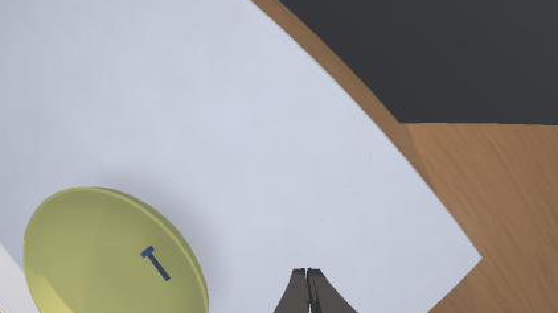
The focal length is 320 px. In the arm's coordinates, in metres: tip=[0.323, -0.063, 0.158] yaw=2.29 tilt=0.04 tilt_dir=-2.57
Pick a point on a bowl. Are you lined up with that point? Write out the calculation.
Bowl: pixel (115, 283)
Spot straight below the gripper: (289, 185)
Gap right in the image ≈ -0.185 m
Gap up in the image ≈ -0.111 m
Image right, in the arm's axes = (cos(yaw), sin(yaw)) = (cos(2.29), sin(2.29)) = (-0.659, 0.752)
Image up, in the arm's axes = (-sin(yaw), cos(yaw)) = (-0.752, -0.659)
Move = gap right * image right + gap up * image up = -0.185 * (-0.659, 0.752) + (-0.111) * (-0.752, -0.659) = (0.205, -0.066) m
New position = tip + move = (0.323, -0.063) + (0.205, -0.066) = (0.528, -0.129) m
Distance to move = sqrt(0.205^2 + (-0.066)^2) = 0.215 m
Lined up (within 0.02 m)? 0.215 >= 0.02, so no
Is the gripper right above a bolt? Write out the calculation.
Bolt: pixel (155, 262)
Spot straight below the gripper: (289, 185)
Gap right in the image ≈ -0.128 m
Gap up in the image ≈ -0.075 m
Image right, in the arm's axes = (cos(yaw), sin(yaw)) = (cos(2.29), sin(2.29)) = (-0.659, 0.752)
Image up, in the arm's axes = (-sin(yaw), cos(yaw)) = (-0.752, -0.659)
Move = gap right * image right + gap up * image up = -0.128 * (-0.659, 0.752) + (-0.075) * (-0.752, -0.659) = (0.141, -0.047) m
New position = tip + move = (0.323, -0.063) + (0.141, -0.047) = (0.464, -0.110) m
Distance to move = sqrt(0.141^2 + (-0.047)^2) = 0.149 m
Lined up (within 0.02 m)? 0.149 >= 0.02, so no
